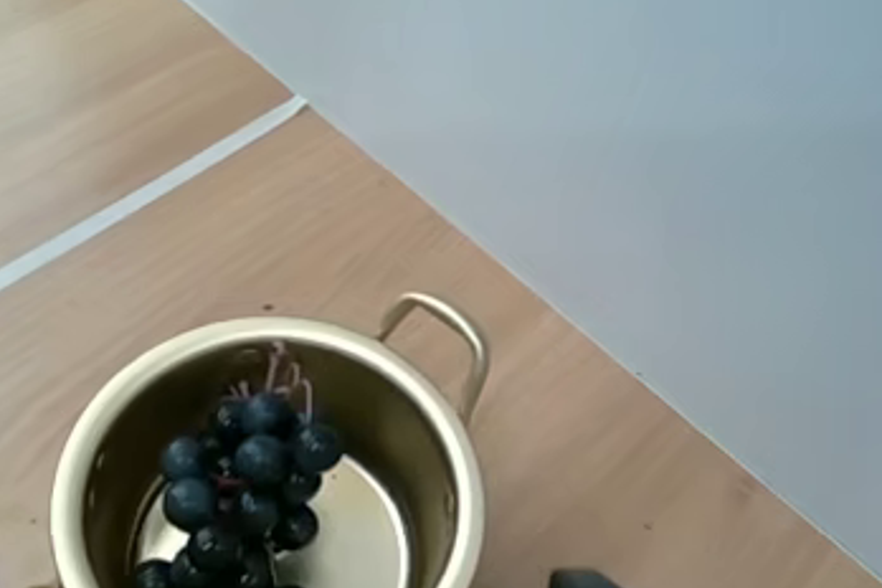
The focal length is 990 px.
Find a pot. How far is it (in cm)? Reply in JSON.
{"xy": [399, 508], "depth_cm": 44.7}
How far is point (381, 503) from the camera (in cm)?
45.2
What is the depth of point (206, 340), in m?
0.418
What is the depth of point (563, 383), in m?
0.504
